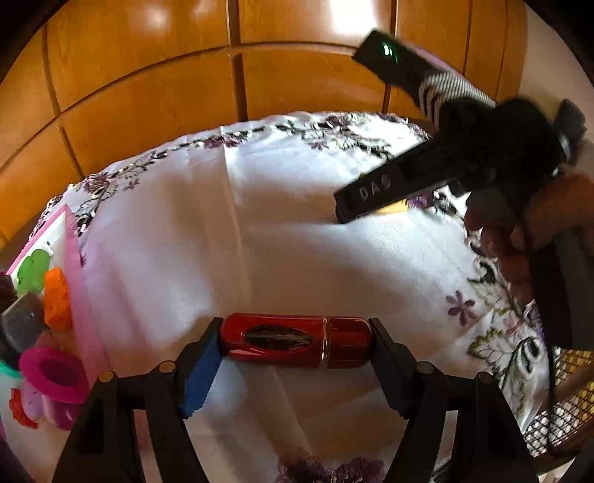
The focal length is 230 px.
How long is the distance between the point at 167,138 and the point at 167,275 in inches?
14.89

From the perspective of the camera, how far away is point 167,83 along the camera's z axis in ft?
0.922

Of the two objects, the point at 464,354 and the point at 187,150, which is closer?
the point at 464,354

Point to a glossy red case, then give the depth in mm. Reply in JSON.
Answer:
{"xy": [295, 346], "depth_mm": 97}

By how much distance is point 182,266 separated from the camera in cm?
15.5

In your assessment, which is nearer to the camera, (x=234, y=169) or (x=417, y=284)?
(x=417, y=284)

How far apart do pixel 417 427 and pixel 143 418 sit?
0.133 meters

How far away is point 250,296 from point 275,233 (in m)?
0.059

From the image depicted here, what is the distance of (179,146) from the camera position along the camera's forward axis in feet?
0.993

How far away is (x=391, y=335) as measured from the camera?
126mm

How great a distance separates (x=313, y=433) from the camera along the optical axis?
8.8cm

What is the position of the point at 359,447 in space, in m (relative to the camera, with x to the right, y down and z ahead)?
(0.032, 0.094, 0.082)

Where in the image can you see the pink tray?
(80, 297)

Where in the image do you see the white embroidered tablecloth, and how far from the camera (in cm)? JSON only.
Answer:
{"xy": [282, 223], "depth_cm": 18.9}

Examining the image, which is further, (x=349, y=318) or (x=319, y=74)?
(x=319, y=74)

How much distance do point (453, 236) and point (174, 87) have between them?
502 mm

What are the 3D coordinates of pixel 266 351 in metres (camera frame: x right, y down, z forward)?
(-0.013, 0.041, 0.097)

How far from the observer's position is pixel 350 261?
0.540ft

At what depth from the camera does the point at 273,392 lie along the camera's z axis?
0.339ft

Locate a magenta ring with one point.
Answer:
[56, 375]

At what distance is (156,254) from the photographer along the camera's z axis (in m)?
0.162
